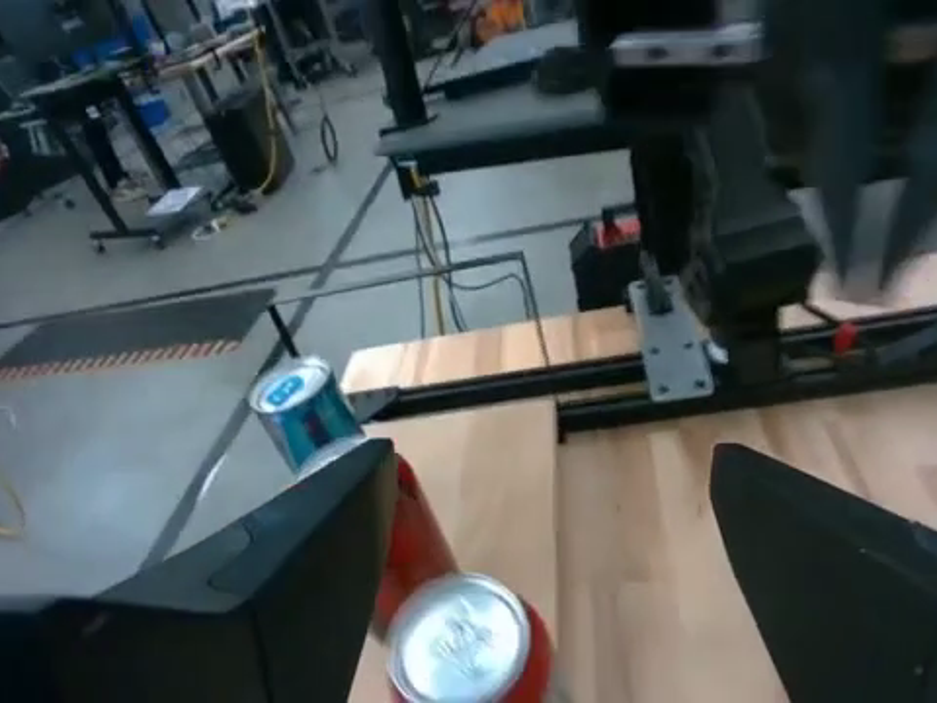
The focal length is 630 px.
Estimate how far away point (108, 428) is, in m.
2.360
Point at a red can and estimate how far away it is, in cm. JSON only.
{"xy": [420, 555], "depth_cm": 33.8}
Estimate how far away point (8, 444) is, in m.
2.443
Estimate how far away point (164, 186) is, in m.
4.244
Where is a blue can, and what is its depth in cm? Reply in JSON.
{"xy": [299, 403], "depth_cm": 36.9}
